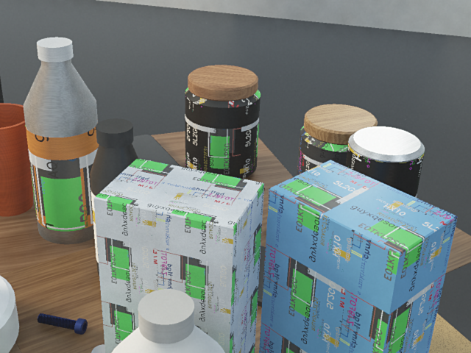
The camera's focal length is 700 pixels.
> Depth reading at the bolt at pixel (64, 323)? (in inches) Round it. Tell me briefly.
22 in.
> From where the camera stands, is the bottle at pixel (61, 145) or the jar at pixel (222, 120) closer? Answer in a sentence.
The bottle sits closer.
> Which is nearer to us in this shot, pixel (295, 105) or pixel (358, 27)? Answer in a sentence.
It looks like pixel (295, 105) is nearer.
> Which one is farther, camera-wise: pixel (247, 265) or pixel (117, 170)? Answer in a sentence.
The more distant is pixel (117, 170).
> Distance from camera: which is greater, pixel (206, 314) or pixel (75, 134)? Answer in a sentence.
Pixel (75, 134) sits farther back.
